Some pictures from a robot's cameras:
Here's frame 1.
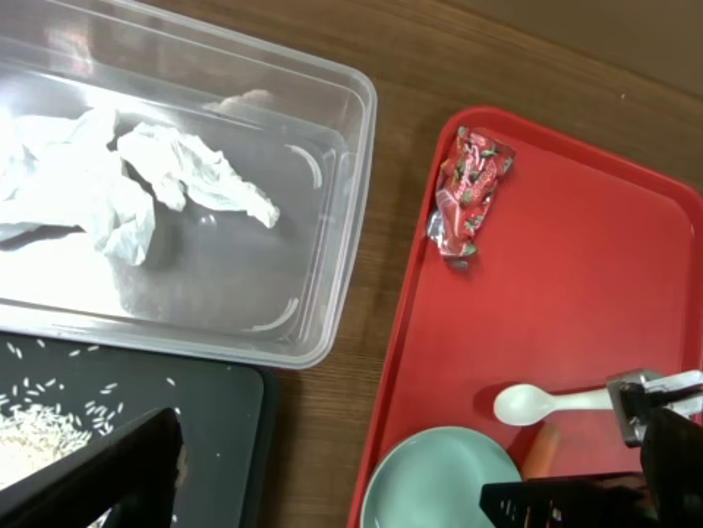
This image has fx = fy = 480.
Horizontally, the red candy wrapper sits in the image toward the right.
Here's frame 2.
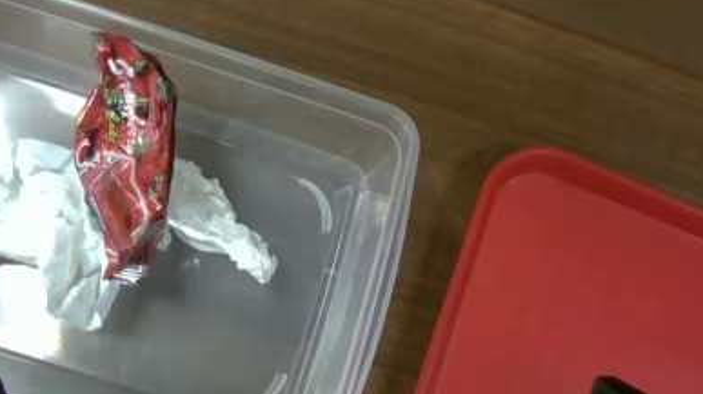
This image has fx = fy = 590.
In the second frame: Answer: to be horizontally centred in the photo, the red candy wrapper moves right.
